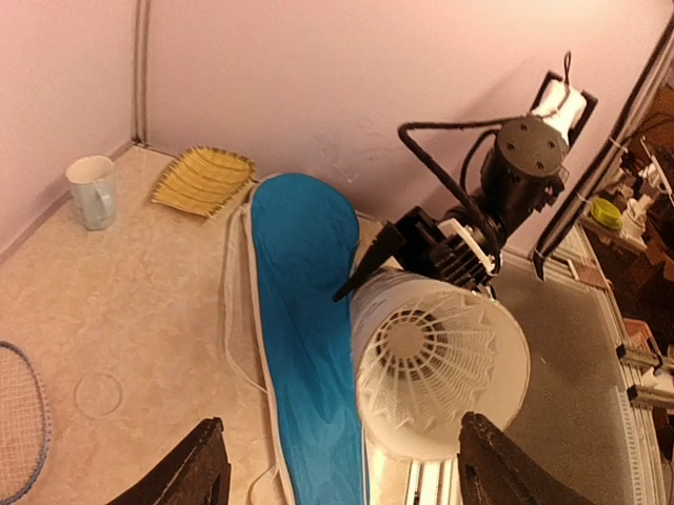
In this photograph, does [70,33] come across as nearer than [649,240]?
Yes

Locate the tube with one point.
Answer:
(495, 395)

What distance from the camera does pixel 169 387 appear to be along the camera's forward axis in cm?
41.8

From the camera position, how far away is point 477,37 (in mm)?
556

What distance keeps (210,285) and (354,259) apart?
257mm

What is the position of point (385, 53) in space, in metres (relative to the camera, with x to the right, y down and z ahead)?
(0.088, -0.369, 0.615)

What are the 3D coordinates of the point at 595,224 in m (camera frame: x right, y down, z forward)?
(0.884, -0.099, 1.066)

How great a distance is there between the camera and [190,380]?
43.4 centimetres

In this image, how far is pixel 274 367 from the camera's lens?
1.472 feet

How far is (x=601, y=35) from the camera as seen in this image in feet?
1.573

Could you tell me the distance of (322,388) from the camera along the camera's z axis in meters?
0.447

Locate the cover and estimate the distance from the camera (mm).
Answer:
(305, 305), 545 mm

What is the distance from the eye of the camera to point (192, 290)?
53.2 centimetres

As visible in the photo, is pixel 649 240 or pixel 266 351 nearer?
pixel 266 351

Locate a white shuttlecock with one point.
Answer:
(432,352)

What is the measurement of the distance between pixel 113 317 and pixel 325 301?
321 mm

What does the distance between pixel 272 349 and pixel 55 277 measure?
37.1cm

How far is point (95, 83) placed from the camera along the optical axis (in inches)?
23.02

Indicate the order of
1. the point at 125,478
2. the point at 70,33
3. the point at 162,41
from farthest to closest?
1. the point at 162,41
2. the point at 70,33
3. the point at 125,478

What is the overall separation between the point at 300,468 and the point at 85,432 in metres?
0.264
